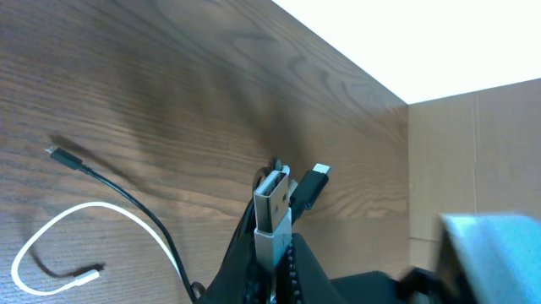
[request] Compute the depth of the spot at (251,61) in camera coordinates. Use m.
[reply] 0.409 m
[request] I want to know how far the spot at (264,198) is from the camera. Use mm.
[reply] 72 mm
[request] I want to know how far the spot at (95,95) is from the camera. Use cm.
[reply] 26.2 cm
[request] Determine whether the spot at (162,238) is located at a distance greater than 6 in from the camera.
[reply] Yes
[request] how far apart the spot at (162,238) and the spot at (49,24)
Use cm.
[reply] 23.0 cm
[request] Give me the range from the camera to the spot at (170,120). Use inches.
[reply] 12.4 in
